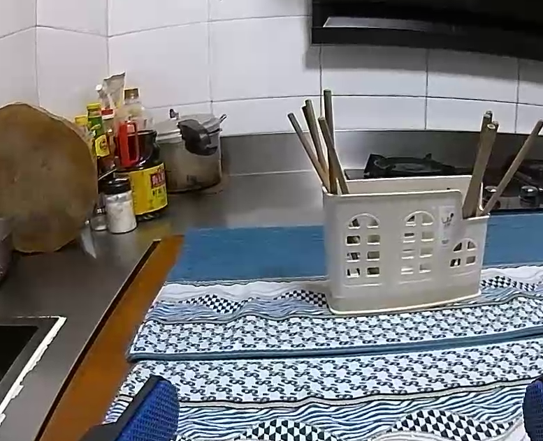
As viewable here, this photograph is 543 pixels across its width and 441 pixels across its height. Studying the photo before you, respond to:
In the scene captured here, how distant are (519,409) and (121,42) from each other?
1347 mm

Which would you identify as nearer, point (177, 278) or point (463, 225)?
point (463, 225)

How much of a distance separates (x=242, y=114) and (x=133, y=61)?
39.2cm

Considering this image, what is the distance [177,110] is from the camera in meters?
1.275

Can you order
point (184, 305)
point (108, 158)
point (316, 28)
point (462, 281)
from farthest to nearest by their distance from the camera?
point (316, 28)
point (108, 158)
point (184, 305)
point (462, 281)

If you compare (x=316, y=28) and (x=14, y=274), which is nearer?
(x=14, y=274)

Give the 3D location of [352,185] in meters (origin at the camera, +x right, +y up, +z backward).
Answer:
(0.093, 0.041, -0.491)

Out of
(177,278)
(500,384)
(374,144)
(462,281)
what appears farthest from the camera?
(374,144)

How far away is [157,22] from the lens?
119.0cm

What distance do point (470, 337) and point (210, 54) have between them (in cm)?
109.7

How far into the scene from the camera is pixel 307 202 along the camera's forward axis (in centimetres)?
100.5

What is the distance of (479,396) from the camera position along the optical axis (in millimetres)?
329

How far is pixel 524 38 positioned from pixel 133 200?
121.3 centimetres

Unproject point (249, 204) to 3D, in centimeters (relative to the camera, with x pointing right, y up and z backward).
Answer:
(-5.2, 3.7, -99.7)

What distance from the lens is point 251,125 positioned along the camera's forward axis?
1289mm

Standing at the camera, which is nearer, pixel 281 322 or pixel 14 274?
pixel 281 322

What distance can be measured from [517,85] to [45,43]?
1.378 m

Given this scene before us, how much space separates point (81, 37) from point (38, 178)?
485mm

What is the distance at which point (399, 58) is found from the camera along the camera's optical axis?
1.209m

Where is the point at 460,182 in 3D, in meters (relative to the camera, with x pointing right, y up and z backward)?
(0.231, 0.051, -0.497)

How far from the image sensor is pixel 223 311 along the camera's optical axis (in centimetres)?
51.5

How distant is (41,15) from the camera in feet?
2.616

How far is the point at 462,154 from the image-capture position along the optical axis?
49.98 inches
